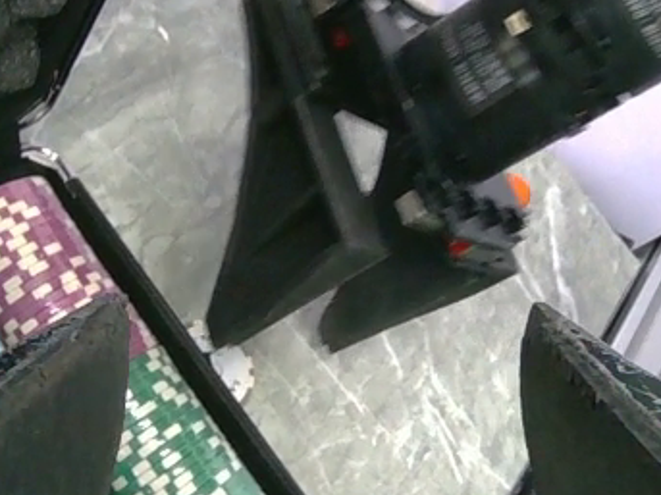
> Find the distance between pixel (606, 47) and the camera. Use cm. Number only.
24.6
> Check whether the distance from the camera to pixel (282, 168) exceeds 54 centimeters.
no
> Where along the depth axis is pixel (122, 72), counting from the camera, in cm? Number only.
38.0
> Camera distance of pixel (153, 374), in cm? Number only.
25.8
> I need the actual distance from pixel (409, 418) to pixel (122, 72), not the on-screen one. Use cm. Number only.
20.6
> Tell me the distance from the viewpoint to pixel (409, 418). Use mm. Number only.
384
